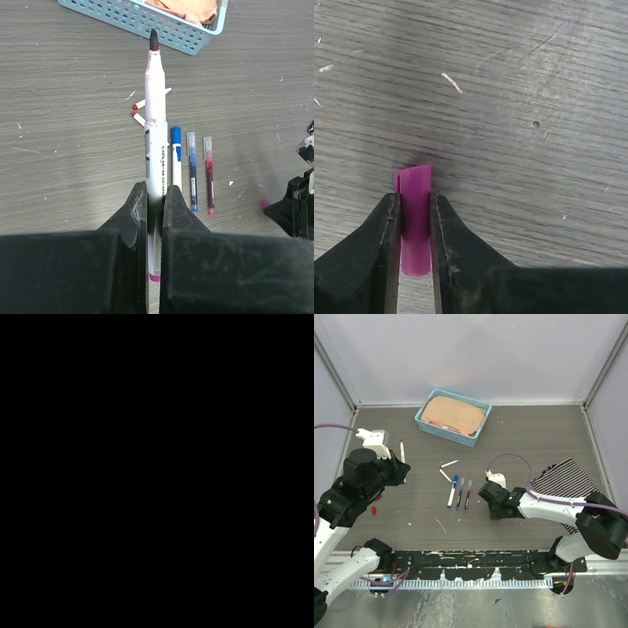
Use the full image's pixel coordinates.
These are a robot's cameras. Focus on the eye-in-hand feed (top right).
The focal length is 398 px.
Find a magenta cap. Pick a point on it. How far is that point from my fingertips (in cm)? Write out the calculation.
Where the fingertips would meet: at (412, 200), depth: about 14.9 cm
Magenta cap: at (415, 184), depth: about 14.2 cm
Forward = object depth - fingertip depth = 14.2 - 14.9 = -0.7 cm
Right of the fingertips: about 0.1 cm
Down from the fingertips: about -0.7 cm
Straight-line distance = sqrt(forward^2 + right^2 + down^2) = sqrt((-0.7)^2 + 0.1^2 + (-0.7)^2) = 1.0 cm
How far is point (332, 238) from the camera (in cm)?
16.6
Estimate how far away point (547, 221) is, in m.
0.157
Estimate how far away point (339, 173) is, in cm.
15.4
